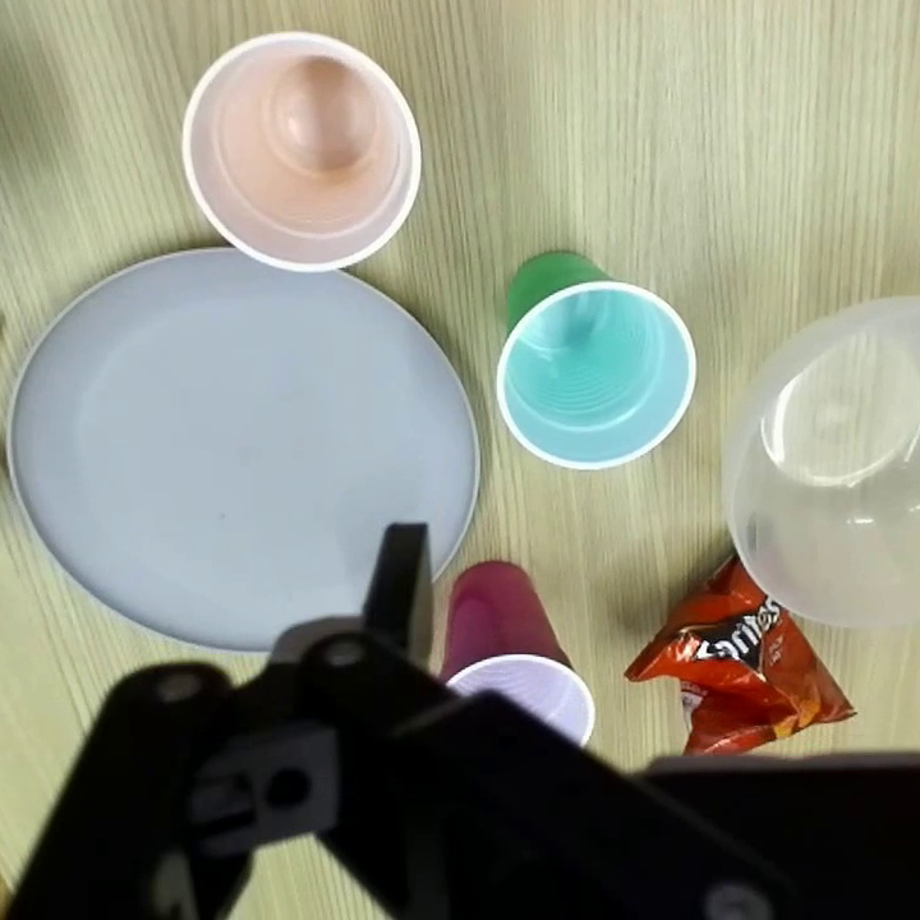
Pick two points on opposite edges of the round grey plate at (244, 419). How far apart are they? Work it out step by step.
Actual size ≈ 26.1 cm
Edges: (40, 535), (439, 348)
Size in the image = √((439 - 40)² + (535 - 348)²) = 441 px
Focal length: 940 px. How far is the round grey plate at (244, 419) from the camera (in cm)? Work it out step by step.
Distance = focal length × actual size / size in the image = 940 × 26.1 / 441 = 55.6 cm
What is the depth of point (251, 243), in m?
0.392
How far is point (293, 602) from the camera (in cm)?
59.6
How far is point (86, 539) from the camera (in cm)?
56.1
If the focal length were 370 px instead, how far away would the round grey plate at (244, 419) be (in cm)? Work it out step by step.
Distance = focal length × actual size / size in the image = 370 × 26.1 / 441 = 21.9 cm
